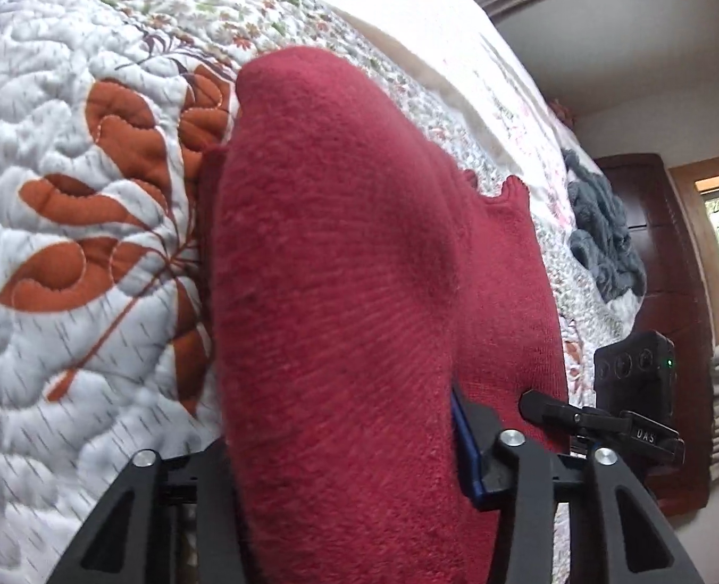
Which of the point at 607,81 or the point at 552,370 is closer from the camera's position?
the point at 552,370

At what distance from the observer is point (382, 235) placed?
0.075 meters

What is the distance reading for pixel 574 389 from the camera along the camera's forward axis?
42.7 centimetres

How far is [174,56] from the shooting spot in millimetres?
100

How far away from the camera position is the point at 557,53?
1.134 meters

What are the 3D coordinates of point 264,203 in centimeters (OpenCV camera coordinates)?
(-1.9, -1.8, 6.2)

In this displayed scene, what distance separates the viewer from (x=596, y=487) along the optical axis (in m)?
0.051

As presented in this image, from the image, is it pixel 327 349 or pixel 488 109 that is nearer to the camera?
pixel 327 349

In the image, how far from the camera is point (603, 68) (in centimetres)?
112.5

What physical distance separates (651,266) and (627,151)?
2.557 feet

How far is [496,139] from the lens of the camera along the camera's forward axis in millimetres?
411

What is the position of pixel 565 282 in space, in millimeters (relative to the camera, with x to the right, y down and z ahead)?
(359, -16, 491)

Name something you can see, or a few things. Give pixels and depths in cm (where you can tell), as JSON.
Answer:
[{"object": "quilted bed cover", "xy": [55, 302]}, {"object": "red knit sweater", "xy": [332, 302], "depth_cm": 6.6}, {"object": "grey garment", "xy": [603, 244], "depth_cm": 80.7}]

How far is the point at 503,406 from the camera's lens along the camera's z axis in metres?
0.164

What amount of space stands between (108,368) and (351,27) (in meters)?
0.313

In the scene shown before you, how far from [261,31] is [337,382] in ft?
0.669

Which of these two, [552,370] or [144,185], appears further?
[552,370]

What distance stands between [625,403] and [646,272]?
1.385 m
